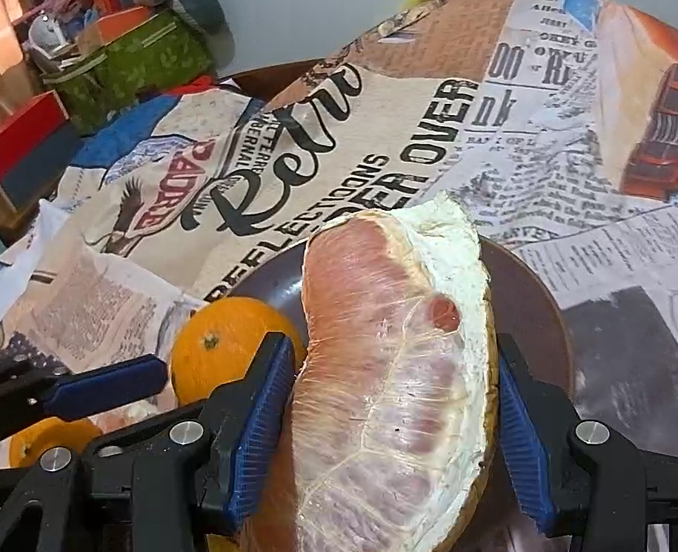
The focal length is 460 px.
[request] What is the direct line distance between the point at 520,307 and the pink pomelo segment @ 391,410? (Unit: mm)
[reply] 133 millimeters
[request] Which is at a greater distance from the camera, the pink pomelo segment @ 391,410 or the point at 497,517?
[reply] the point at 497,517
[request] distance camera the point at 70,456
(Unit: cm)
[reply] 7.0 centimeters
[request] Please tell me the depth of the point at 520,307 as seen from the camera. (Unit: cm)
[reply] 20.8 centimeters
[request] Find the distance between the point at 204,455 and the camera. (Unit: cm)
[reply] 7.6 centimeters
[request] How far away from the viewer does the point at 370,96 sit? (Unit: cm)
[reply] 46.1 centimeters
